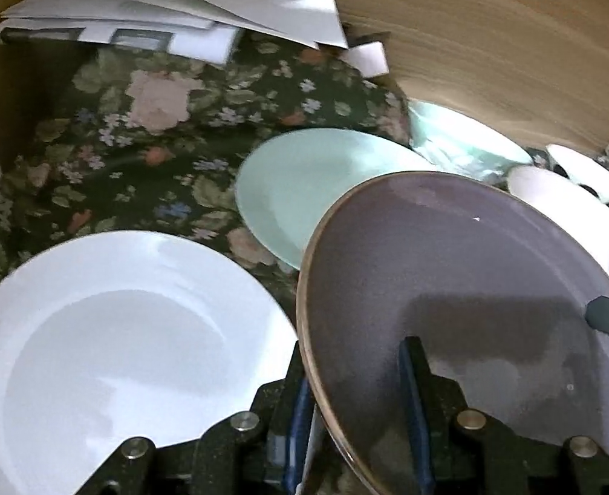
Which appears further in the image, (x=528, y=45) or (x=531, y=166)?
(x=528, y=45)

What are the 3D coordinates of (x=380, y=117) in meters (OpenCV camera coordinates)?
(0.073, -0.129, 0.346)

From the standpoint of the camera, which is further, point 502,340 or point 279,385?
point 502,340

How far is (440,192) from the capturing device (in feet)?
0.59

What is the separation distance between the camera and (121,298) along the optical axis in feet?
0.64

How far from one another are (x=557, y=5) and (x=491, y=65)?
0.13m

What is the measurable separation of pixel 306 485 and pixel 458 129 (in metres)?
0.41

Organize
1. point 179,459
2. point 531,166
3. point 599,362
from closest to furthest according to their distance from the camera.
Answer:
point 179,459
point 599,362
point 531,166

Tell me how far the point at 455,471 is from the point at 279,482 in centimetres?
3.7

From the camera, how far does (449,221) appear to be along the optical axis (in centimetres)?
17.9

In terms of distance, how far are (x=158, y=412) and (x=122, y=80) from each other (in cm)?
23.5

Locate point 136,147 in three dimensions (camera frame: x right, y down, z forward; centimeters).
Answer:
(-14.5, -8.4, 28.7)

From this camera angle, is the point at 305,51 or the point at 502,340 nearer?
the point at 502,340

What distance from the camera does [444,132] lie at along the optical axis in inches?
12.03

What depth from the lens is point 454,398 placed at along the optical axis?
0.277 ft

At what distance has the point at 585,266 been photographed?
0.569ft

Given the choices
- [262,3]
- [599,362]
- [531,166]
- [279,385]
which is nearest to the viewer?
[279,385]

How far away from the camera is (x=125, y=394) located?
0.16m

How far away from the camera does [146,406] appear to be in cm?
15.9

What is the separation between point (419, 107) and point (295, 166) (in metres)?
0.17

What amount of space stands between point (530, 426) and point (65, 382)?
22.4 cm

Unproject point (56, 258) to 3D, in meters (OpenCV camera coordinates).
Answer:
(-0.153, 0.006, 0.190)

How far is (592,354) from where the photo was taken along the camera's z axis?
0.475 ft
